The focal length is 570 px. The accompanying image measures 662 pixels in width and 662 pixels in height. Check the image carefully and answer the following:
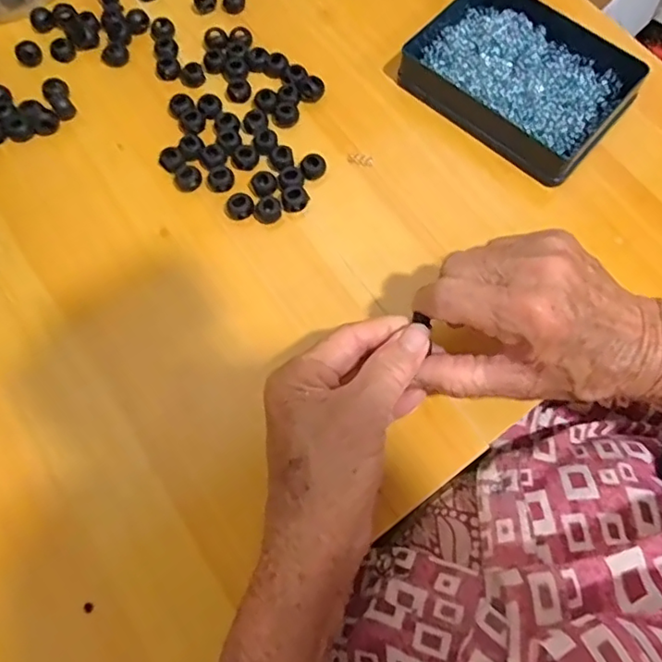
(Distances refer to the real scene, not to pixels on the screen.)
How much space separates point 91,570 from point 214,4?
406 mm

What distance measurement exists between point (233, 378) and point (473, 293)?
6.27 inches

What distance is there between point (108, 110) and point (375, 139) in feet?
0.653

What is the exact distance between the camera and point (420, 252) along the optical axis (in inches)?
14.45

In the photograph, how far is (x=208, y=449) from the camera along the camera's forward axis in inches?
13.40

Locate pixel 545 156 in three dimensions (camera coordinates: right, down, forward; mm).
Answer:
(144, -118, 361)

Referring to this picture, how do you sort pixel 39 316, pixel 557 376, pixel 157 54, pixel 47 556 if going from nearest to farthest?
1. pixel 557 376
2. pixel 47 556
3. pixel 39 316
4. pixel 157 54

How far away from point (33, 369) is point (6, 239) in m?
0.098

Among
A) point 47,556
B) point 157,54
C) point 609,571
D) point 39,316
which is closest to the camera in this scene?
point 609,571

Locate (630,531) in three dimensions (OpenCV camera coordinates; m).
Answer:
(0.148, 0.097, 0.279)

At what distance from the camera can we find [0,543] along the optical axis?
32.7 centimetres

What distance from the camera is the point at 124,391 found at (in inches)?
13.89

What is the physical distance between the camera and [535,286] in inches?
9.99

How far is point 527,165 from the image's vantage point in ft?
1.233

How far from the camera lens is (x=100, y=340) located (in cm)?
36.3

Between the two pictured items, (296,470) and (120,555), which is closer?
(296,470)

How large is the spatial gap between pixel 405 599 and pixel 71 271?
0.927 ft

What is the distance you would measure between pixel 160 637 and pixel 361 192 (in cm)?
28.3

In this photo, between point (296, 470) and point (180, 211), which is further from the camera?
point (180, 211)

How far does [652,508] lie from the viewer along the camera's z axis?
11.43 inches

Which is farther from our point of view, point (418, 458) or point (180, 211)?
point (180, 211)

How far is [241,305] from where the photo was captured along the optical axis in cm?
36.6

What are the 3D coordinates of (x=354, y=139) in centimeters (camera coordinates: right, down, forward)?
(1.8, -14.1, 39.9)
